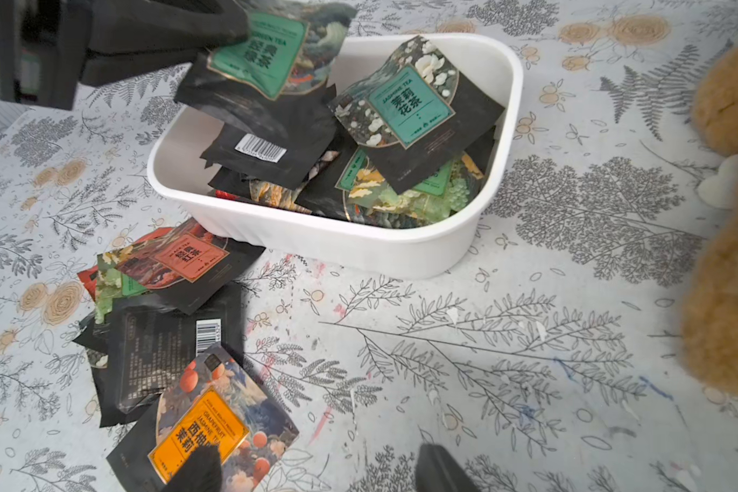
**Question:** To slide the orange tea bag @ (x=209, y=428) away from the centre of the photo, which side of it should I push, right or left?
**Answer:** Right

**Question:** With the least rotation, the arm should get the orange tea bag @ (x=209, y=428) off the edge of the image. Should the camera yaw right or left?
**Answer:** Right

